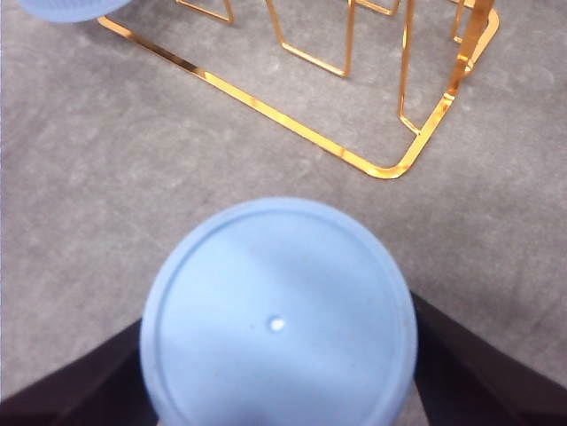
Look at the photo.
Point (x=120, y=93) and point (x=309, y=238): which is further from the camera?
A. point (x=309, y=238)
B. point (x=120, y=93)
B

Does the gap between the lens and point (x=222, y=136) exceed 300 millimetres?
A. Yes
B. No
B

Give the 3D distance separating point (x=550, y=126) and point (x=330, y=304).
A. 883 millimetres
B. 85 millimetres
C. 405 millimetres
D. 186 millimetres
D

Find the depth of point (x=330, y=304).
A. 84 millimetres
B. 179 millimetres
A

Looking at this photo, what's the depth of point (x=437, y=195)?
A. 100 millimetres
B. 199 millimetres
B

